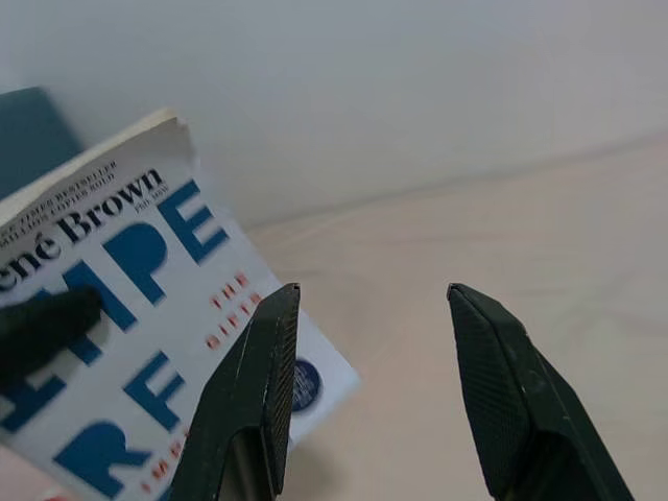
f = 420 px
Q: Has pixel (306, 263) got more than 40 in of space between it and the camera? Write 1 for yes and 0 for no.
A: 0
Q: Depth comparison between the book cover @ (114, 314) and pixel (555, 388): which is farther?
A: the book cover @ (114, 314)
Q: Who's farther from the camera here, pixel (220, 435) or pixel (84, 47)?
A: pixel (84, 47)
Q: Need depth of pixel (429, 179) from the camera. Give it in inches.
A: 33.8 in
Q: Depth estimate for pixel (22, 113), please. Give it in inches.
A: 31.4 in
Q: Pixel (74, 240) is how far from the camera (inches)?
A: 8.3 in
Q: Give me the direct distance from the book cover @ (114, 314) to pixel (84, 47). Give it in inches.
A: 31.9 in
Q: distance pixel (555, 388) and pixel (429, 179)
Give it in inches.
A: 32.2 in
